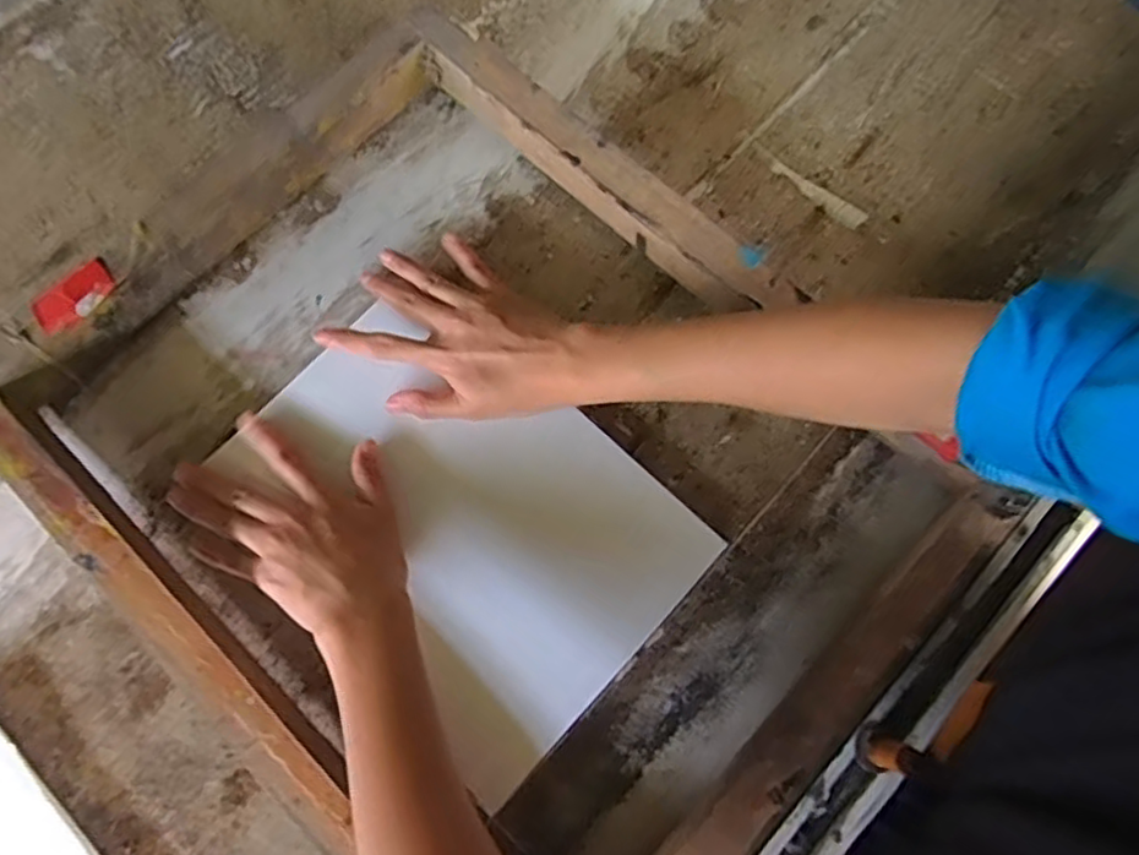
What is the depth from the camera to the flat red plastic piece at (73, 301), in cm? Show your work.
Edges: (38, 324), (110, 271)
Physical size across the view: about 5.5 cm
Size in the image = sqrt((110 - 38)^2 + (324 - 271)^2) = 89 px
Focal length: about 770 px
Depth = focal length * physical size / size in the image = 770 * 5.5 / 89 = 47.6 cm
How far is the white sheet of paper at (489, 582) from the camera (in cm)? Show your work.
Edges: (284, 387), (612, 681)
Physical size across the view: about 26.6 cm
Size in the image = sqrt((612 - 284)^2 + (681 - 387)^2) = 440 px
Depth = focal length * physical size / size in the image = 770 * 26.6 / 440 = 46.5 cm
